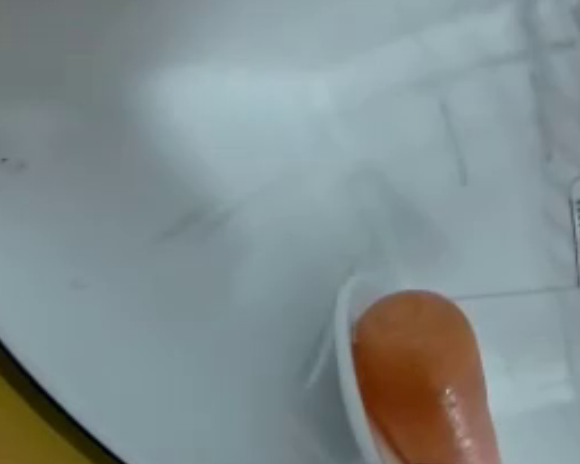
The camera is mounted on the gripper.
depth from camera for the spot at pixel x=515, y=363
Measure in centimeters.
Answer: 25.0 centimeters
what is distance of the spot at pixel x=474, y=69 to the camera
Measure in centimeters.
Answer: 18.5 centimeters
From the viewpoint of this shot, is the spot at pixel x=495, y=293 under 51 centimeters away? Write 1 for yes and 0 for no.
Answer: 1
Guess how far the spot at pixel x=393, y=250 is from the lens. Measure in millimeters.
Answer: 249 millimeters
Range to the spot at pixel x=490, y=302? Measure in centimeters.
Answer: 23.8 centimeters
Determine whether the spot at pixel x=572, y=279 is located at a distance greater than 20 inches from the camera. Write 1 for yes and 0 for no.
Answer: 0
